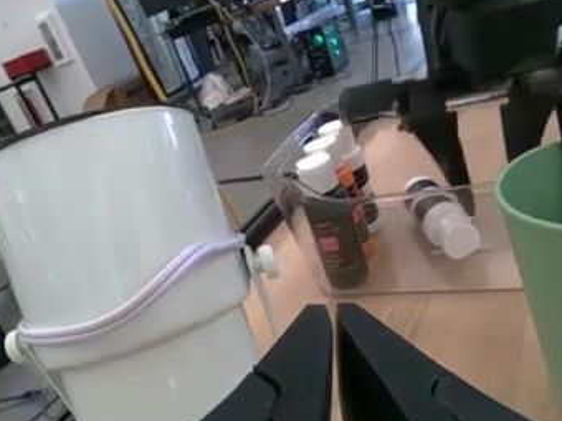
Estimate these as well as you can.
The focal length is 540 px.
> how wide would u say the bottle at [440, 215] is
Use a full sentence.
The true width of the bottle at [440, 215] is 2.7 cm.
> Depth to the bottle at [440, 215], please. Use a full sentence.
The image puts the bottle at [440, 215] at a depth of 32.8 cm.
